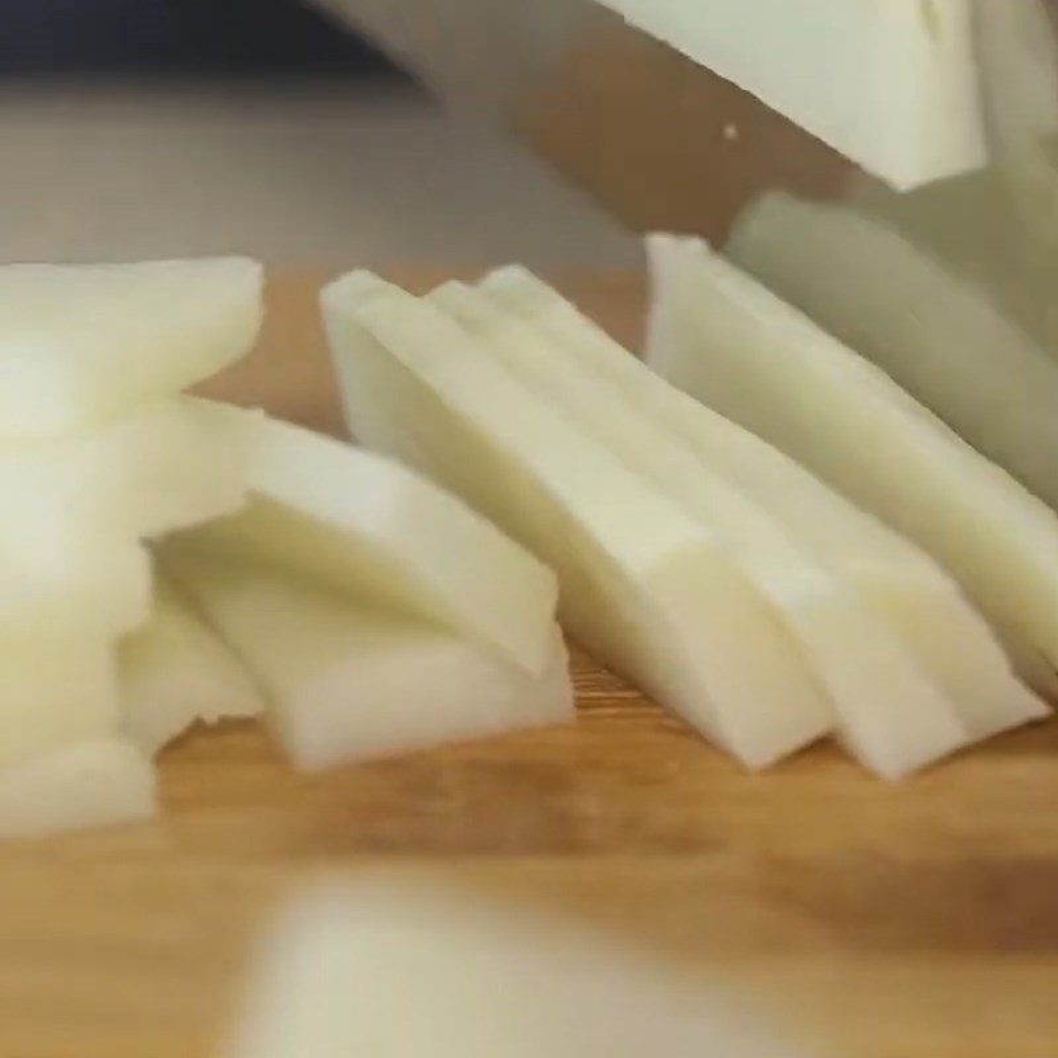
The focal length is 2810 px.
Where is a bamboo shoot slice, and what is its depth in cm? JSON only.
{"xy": [810, 517], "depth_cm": 17.3}
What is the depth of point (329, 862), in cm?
16.0
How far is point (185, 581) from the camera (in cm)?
17.9
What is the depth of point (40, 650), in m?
0.16
